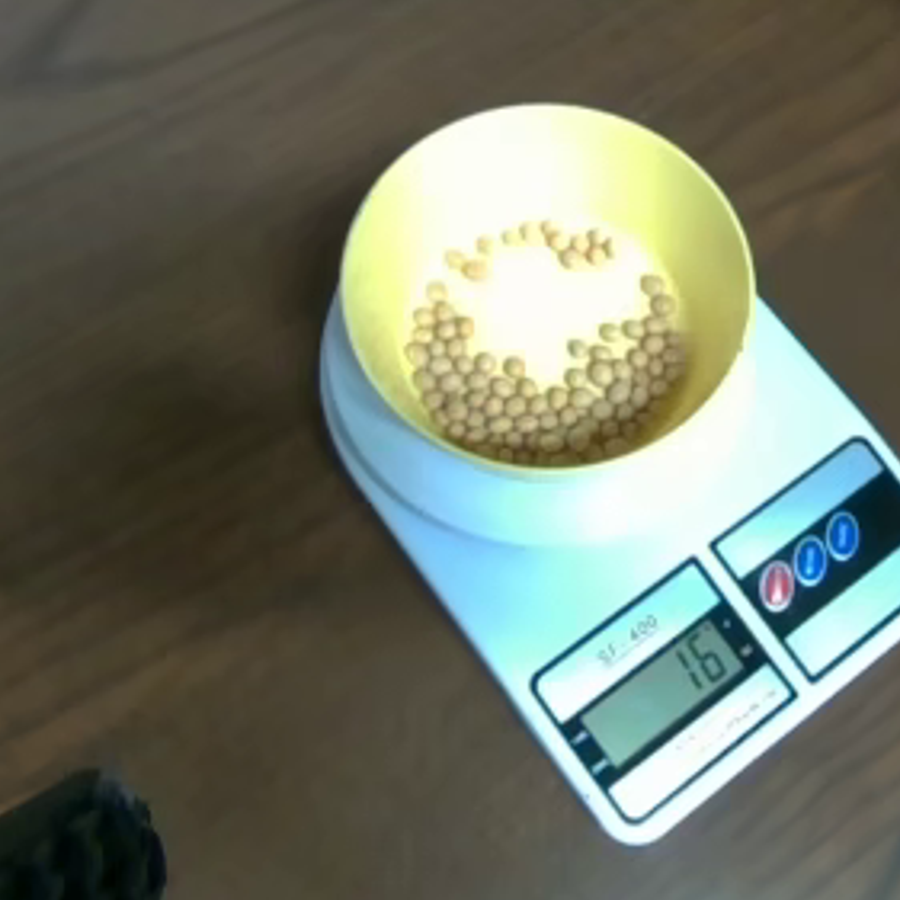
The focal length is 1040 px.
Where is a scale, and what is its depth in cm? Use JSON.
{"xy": [674, 638], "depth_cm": 33.2}
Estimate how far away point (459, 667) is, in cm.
34.3
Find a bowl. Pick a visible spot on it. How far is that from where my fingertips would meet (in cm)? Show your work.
Where the fingertips would meet: at (574, 836), depth ≈ 9.5 cm
Bowl: at (536, 161), depth ≈ 33.2 cm
Ahead = object depth - fingertip depth = 33.2 - 9.5 = 23.7 cm
Right of the fingertips ≈ -1.5 cm
Down from the fingertips ≈ -13.1 cm
Straight-line distance = √(ahead² + right² + down²) = √(23.7² + (-1.5)² + (-13.1)²) = 27.1 cm
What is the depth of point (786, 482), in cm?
35.0
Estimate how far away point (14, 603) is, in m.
0.34
